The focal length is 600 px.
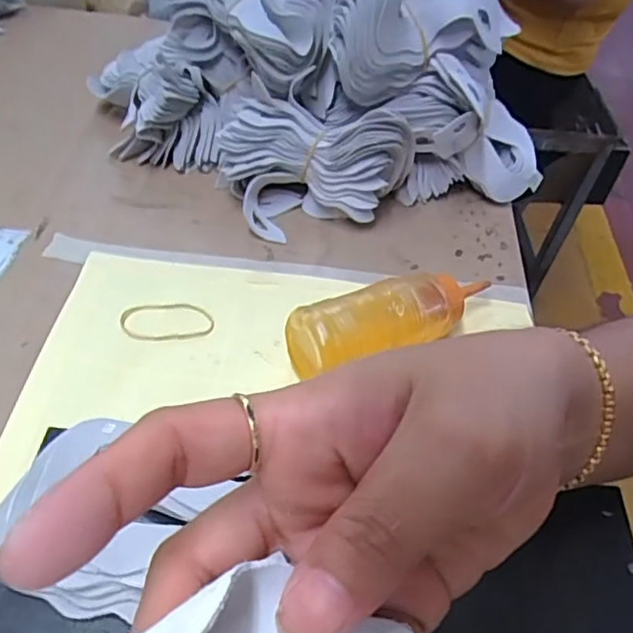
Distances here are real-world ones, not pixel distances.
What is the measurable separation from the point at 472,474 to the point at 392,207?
1.256 ft

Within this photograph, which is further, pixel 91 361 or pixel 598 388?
pixel 91 361

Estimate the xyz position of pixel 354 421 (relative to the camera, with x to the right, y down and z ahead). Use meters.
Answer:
(0.009, 0.025, 0.143)

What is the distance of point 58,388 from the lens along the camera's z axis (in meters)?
0.351

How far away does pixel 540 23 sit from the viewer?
904mm

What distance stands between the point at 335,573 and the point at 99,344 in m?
0.279

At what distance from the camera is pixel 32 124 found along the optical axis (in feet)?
1.757

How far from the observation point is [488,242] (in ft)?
1.569

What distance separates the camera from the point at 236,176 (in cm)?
46.1

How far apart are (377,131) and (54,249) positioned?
0.240 metres

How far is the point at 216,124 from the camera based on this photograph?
50.1 cm

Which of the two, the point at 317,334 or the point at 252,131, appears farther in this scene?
the point at 252,131

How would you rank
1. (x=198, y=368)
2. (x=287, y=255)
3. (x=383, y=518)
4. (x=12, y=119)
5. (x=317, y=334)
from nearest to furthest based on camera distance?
(x=383, y=518) < (x=317, y=334) < (x=198, y=368) < (x=287, y=255) < (x=12, y=119)

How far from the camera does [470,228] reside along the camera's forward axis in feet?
1.607

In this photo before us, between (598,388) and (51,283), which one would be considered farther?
(51,283)

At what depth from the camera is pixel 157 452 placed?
12.9cm

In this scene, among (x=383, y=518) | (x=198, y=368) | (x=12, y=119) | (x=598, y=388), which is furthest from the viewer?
(x=12, y=119)

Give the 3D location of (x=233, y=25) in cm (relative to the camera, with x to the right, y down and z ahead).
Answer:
(-5.9, -20.5, 43.9)

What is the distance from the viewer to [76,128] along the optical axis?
0.536 metres

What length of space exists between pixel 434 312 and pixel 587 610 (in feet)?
0.598

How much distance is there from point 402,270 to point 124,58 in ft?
1.014

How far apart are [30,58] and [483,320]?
1.685 ft

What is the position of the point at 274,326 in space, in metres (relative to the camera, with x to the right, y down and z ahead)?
(-0.028, 0.007, 0.404)
